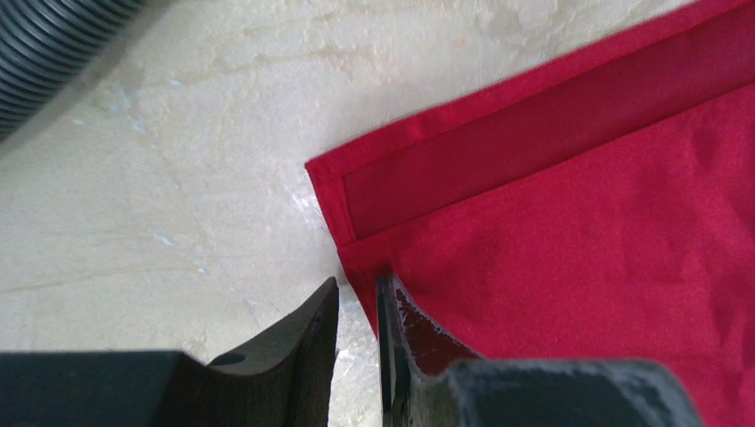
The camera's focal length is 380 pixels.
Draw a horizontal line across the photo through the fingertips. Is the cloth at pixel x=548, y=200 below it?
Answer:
no
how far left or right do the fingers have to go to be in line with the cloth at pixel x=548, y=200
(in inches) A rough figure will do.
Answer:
right by 3 in
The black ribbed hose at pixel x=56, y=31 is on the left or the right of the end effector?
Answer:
left
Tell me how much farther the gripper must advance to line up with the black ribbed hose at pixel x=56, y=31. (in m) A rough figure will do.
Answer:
around 0.03 m
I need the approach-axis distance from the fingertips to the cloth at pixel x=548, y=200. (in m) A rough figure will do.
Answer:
around 0.02 m
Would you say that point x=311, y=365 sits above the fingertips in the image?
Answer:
no
